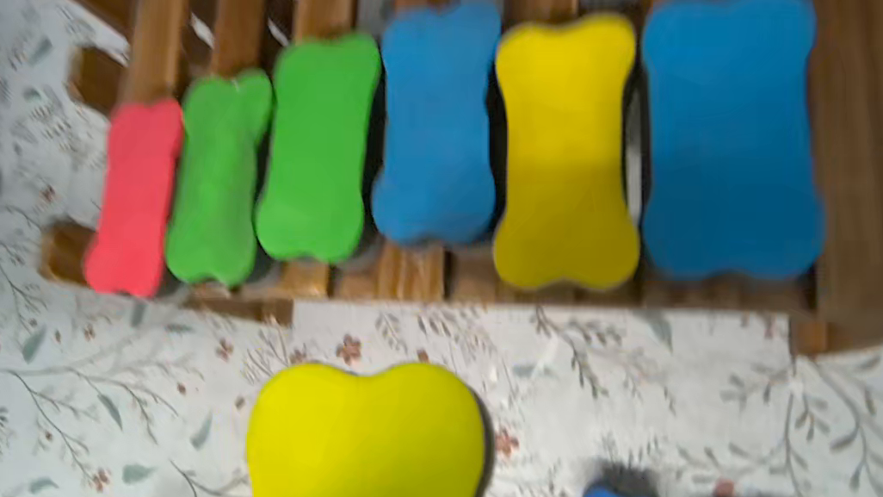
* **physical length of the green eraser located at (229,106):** 73 mm
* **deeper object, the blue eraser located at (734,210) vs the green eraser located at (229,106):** the green eraser
